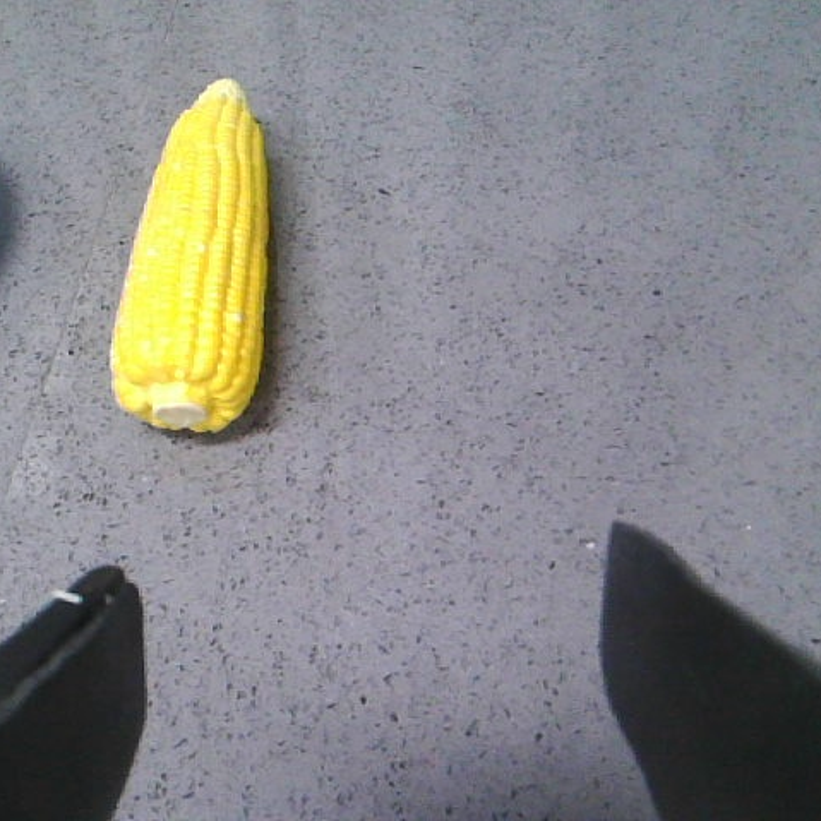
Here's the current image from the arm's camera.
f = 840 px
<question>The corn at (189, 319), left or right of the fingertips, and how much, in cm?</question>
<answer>Roughly 6 cm left.</answer>
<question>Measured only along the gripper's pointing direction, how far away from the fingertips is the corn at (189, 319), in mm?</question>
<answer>Around 175 mm to go.</answer>
